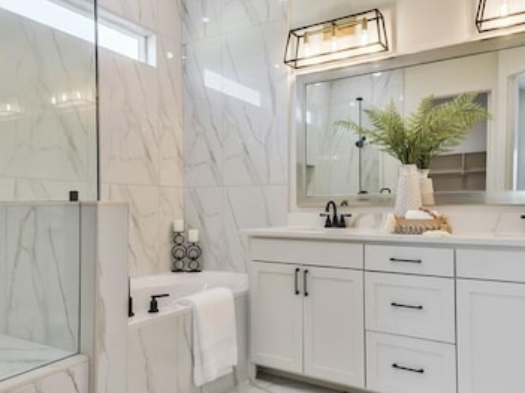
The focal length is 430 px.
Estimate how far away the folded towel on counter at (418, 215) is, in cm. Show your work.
Endpoints: (403, 216), (434, 216)
Real span: about 15.9 cm
Span in the image = 434 - 403 = 31 px
Distance = focal length * real span / span in the image = 430 * 15.9 / 31 = 220.5 cm
